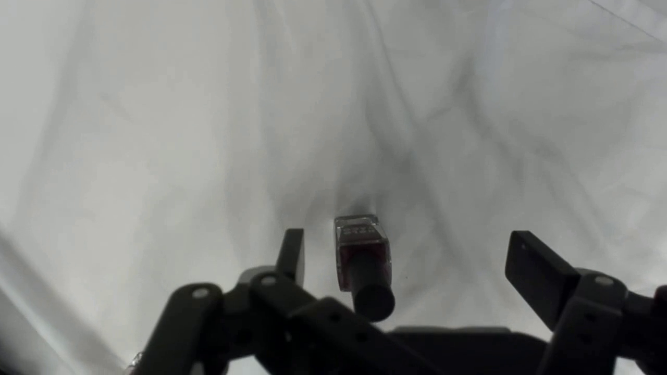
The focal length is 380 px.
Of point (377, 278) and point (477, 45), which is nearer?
point (377, 278)

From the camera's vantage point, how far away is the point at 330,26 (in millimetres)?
205

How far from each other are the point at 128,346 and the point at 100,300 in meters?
0.04

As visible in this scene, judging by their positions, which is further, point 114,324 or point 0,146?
point 114,324

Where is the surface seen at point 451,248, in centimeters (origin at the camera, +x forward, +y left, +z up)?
(23.5, -7.1, -3.6)

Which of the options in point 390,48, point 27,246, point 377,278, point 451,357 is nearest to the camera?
point 451,357

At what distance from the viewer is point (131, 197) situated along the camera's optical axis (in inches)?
8.82

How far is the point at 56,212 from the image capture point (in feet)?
0.74

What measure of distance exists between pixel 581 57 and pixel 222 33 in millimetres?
197

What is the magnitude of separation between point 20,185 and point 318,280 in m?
0.18

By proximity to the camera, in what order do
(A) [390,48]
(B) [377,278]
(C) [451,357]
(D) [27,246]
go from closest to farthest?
(C) [451,357]
(B) [377,278]
(A) [390,48]
(D) [27,246]

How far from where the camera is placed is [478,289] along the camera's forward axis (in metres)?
0.24

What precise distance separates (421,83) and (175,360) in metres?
0.18

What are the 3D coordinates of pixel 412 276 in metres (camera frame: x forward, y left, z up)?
(0.239, -0.048, -0.054)

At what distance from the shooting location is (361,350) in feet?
0.26

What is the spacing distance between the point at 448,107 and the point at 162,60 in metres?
0.16

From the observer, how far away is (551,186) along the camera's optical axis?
227 millimetres

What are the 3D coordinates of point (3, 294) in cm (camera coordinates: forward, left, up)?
(23.6, 20.4, -6.5)

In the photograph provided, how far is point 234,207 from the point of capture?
226 mm

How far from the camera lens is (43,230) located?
0.23 metres

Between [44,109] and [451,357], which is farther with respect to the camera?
[44,109]

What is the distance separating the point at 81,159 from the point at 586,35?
0.953 ft

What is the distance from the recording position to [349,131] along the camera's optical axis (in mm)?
218
